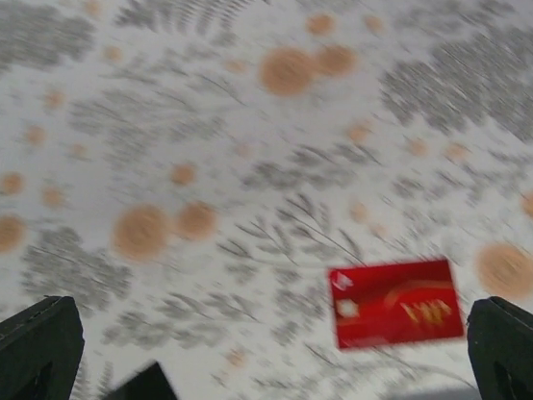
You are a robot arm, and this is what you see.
(1) Vertical misalignment, gripper frame, to the black VIP credit card located at [151, 382]: how much and which way (centimetres)? Tell me briefly.
Solution: Estimate: 17.0 cm down.
(2) What's the sideways correction so the jaws line up with the black VIP credit card located at [151, 382] (centimetres)? Tell me briefly.
Solution: About 8.0 cm to the left, I think.
(3) Please estimate the fingertips' distance from the red card located at [394, 301]. [centimetres] Tell me briefly.
Solution: About 21.1 cm straight-line.
